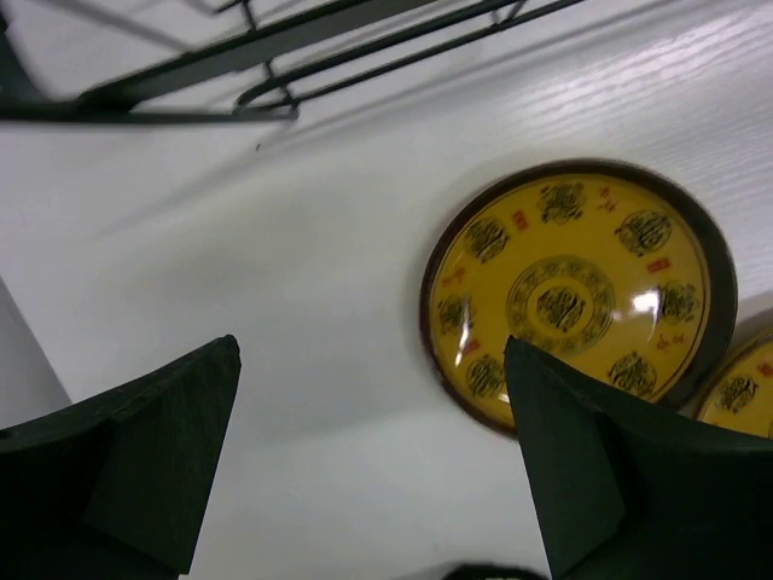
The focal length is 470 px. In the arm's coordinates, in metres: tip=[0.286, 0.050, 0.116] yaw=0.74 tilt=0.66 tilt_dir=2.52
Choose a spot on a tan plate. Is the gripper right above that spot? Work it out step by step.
Tan plate: at (592, 260)
Where the gripper would land: (410, 279)
Error right in the picture ≈ 0.093 m
Error up in the picture ≈ 0.011 m
Picture right, in the arm's axes = (cos(yaw), sin(yaw)) = (cos(0.74), sin(0.74)) = (0.738, 0.674)
Picture up, in the arm's axes = (-sin(yaw), cos(yaw)) = (-0.674, 0.738)
Move = error right × picture right + error up × picture up = 0.093 × (0.738, 0.674) + 0.011 × (-0.674, 0.738) = (0.061, 0.071) m
Goal = tip + move = (0.286, 0.050) + (0.061, 0.071) = (0.347, 0.121) m
Distance to move = √(0.061² + 0.071²) = 0.094 m
Lined up (within 0.02 m)? 0.094 ≥ 0.02, so no
